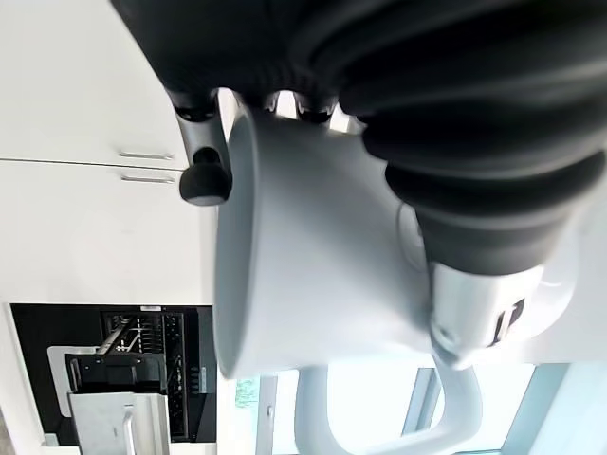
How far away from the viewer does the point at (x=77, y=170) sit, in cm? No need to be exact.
72cm
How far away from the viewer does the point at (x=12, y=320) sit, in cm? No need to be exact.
82cm
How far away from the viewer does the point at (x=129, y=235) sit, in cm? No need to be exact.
79cm
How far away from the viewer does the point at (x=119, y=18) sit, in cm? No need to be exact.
63cm
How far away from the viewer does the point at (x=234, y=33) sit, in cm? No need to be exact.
6cm
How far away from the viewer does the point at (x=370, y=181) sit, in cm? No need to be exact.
10cm
